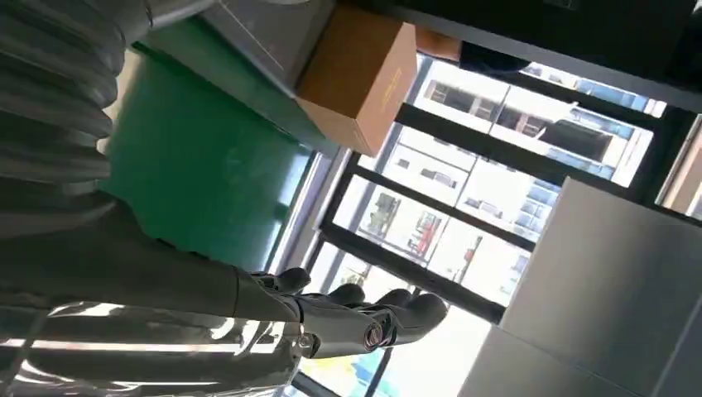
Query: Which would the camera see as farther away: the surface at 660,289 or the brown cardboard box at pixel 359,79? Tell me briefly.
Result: The surface at 660,289 is deeper.
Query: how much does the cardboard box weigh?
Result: Can't tell its weight from a photo.
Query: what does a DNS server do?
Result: It translates domain names into IP addresses so computers can find each other on a network.
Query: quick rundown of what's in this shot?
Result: A tilted view past a dark robotic hand with a shiny casing, showing a green surface, a brown box, pale grey panels and big black-framed windows with buildings outside.
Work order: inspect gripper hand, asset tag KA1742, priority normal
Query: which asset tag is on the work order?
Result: The asset tag is KA1742.
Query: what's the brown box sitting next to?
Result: It's next to the black-framed windows, by the edge of the green surface.
